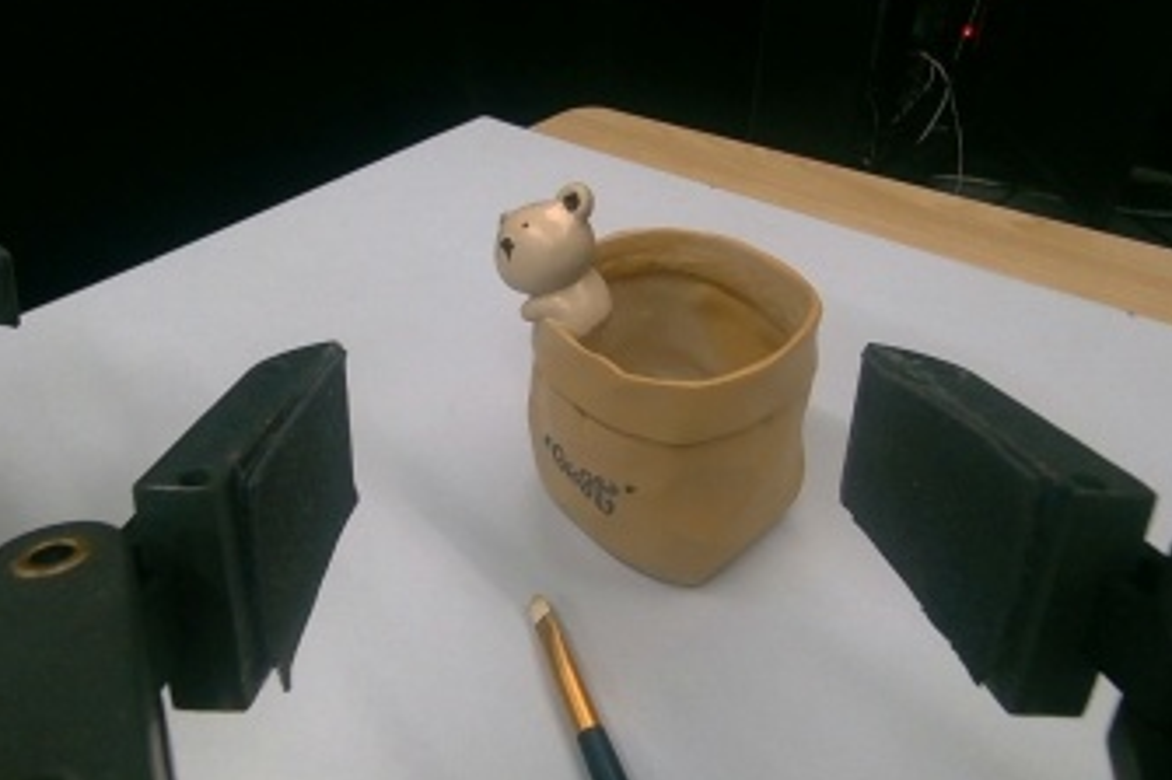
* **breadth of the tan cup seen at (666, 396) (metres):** 0.072
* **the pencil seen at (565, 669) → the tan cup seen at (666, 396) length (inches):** 3.1
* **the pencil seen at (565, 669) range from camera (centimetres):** 19.8
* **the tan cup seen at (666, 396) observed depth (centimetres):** 17.7
